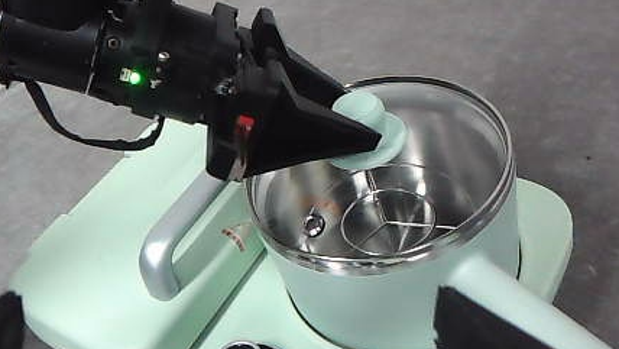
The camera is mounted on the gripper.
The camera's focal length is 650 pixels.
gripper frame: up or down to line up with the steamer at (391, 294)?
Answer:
Down
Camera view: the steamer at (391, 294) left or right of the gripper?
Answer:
Right
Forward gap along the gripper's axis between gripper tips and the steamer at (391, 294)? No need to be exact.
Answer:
8 in
